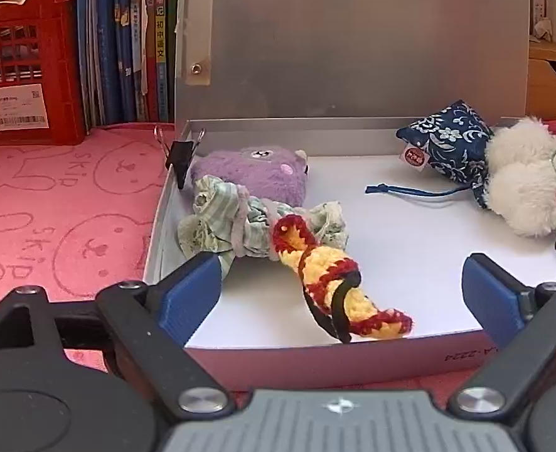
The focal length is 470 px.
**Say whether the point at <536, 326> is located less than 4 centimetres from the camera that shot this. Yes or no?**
No.

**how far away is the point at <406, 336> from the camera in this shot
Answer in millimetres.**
184 millimetres.

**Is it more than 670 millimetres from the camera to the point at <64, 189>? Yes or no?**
No.

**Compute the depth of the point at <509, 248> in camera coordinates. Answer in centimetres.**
27.7 centimetres.

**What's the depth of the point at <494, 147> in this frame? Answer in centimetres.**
29.9 centimetres.

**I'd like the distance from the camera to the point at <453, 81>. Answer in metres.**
0.373 metres.

